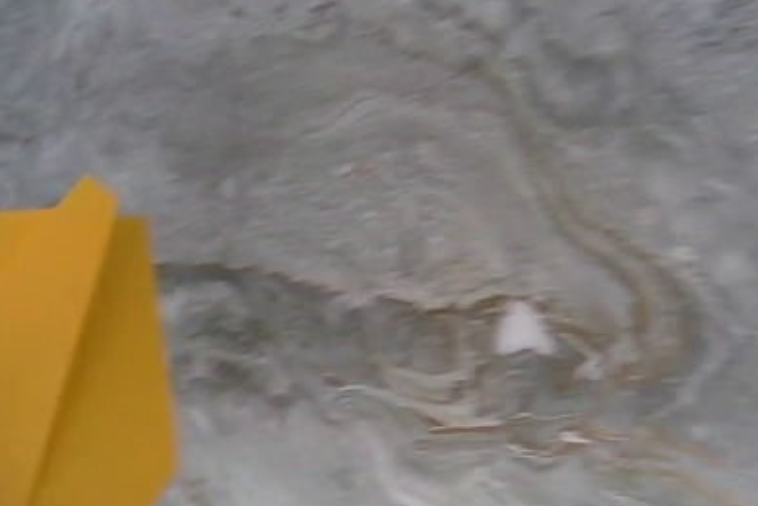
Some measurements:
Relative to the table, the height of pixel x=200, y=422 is 0.0 cm.
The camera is 20.3 cm above the table.
